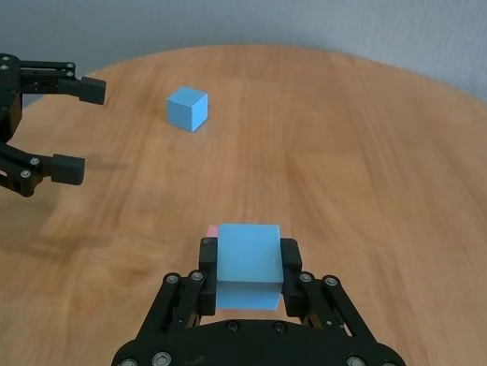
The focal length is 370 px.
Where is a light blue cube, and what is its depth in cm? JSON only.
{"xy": [188, 103], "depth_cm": 35.7}
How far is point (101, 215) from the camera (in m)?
0.285
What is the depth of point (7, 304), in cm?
22.7
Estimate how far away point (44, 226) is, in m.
0.274
